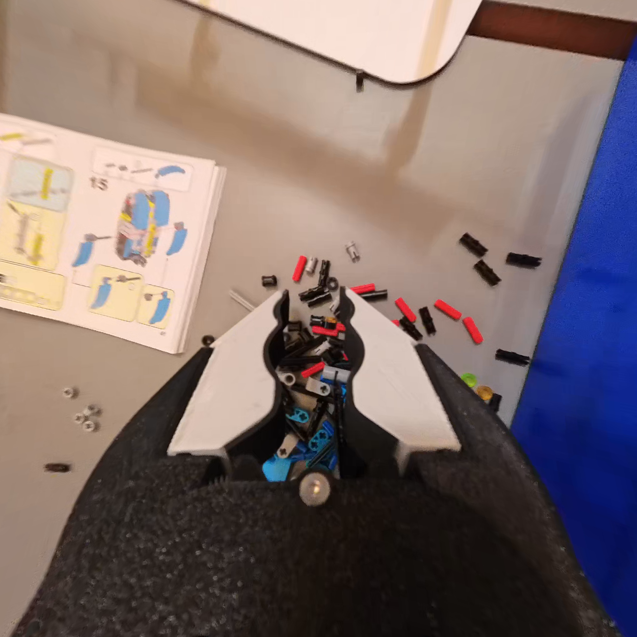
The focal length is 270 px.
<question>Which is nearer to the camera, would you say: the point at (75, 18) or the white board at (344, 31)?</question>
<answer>The white board at (344, 31), by the look of it.</answer>
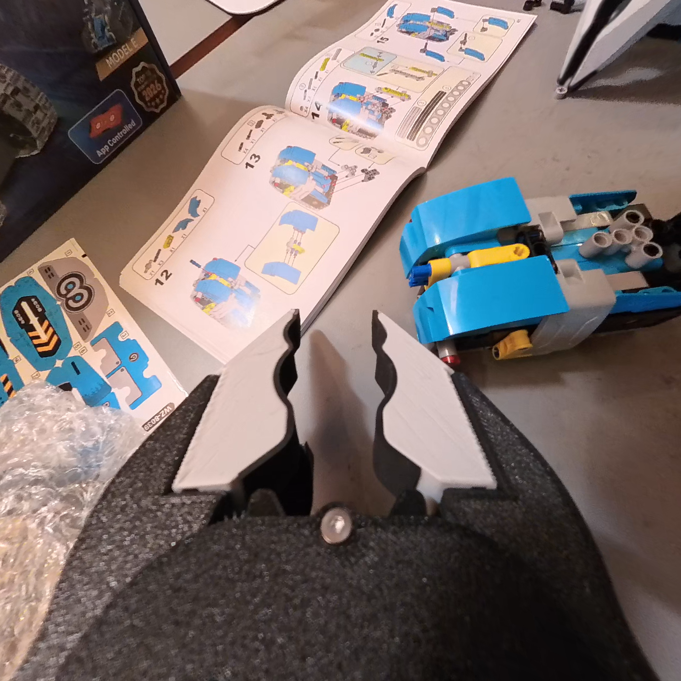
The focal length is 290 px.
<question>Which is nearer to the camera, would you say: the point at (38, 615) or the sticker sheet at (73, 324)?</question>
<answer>The point at (38, 615), by the look of it.</answer>
